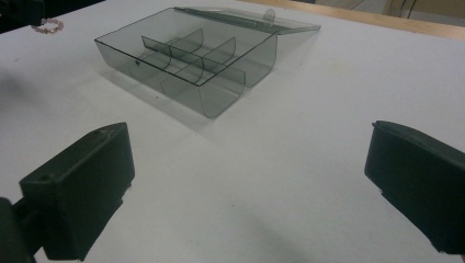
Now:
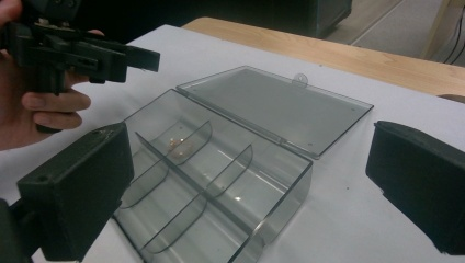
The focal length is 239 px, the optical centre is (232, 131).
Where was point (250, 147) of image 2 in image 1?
[234, 39]
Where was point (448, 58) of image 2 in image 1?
hidden
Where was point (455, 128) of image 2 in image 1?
[372, 36]
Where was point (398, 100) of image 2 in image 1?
[338, 24]
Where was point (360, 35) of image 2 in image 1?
hidden
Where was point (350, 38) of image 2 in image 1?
hidden
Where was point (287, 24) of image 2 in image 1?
hidden
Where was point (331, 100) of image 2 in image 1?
[292, 25]
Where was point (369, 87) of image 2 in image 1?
[319, 18]
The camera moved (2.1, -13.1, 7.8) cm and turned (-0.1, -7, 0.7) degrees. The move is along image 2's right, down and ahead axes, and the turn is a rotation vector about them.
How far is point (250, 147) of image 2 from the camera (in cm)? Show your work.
In image 1: (234, 39)
Lens distortion: small
With the camera's turn undone = (234, 39) rotated by (0.1, 7, -0.7) degrees = (262, 38)
Shift in y = 38 - 147 = -109 px
Pixels from centre = 38 - 131 = -93 px
Depth = (focal length · move down - pixels from centre · move ahead) / shift = (239 · (-13.1) - (-93) · 7.8) / (-109) = (-3130.9 - (-725.4)) / (-109) = -2405.5 / (-109) = 22.1 cm
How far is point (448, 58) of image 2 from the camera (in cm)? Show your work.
In image 1: hidden, so can't triangulate
Depth ≈ 128.1 cm
